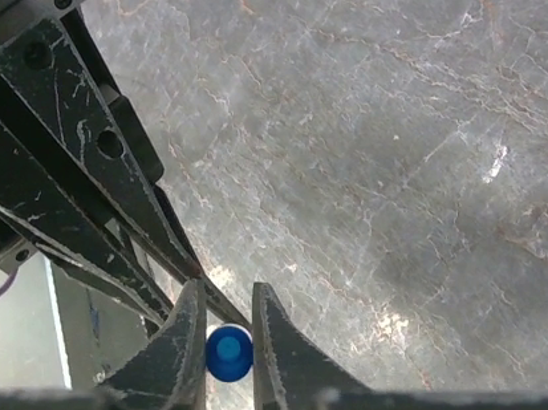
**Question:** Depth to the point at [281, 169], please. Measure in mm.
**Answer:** 339 millimeters

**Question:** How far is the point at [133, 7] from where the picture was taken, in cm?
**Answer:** 52.1 centimeters

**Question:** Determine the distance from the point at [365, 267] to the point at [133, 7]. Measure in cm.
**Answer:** 38.5 centimeters

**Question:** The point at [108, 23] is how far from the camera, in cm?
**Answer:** 55.4 centimeters

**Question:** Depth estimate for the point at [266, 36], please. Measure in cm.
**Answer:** 37.6 centimeters

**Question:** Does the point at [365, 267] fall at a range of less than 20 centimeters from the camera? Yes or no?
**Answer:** No

